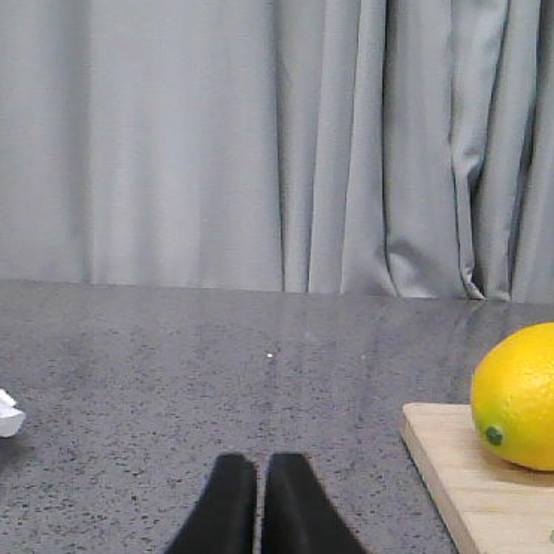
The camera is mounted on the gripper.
The axial distance from the jaws to the lemon is 195 millimeters.
To be in line with the lemon, the fingertips should slide 132 millimeters to the right.
